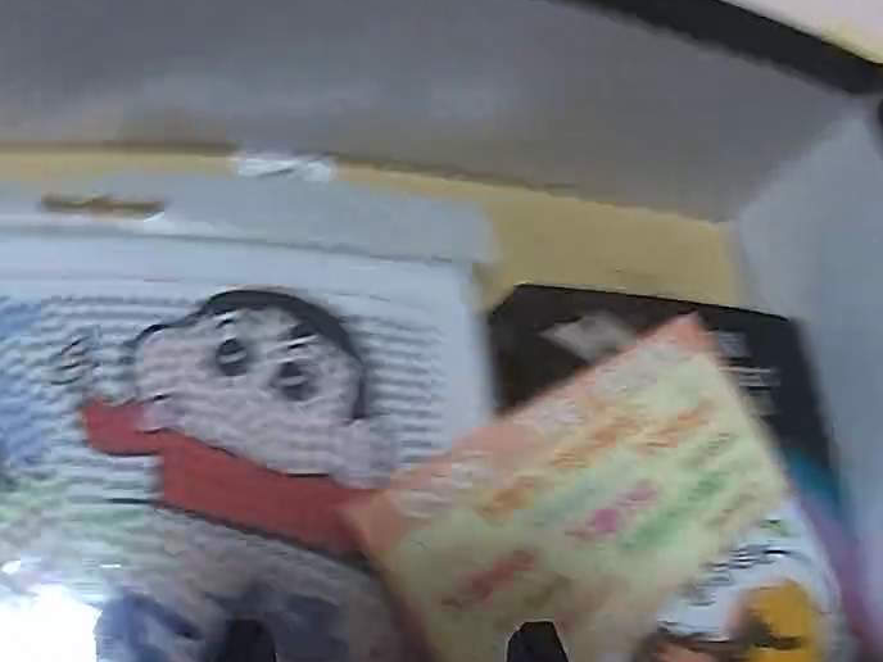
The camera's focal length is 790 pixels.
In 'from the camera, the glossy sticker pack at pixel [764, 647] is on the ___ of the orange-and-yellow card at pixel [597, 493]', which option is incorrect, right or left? Left
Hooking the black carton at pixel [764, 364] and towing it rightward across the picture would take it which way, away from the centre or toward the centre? Away from the centre
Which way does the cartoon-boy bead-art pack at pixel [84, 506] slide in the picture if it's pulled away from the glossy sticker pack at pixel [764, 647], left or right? Left
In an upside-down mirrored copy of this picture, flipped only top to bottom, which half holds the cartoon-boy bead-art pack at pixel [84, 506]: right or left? Left
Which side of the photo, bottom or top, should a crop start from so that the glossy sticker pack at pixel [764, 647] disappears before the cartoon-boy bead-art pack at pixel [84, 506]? Bottom
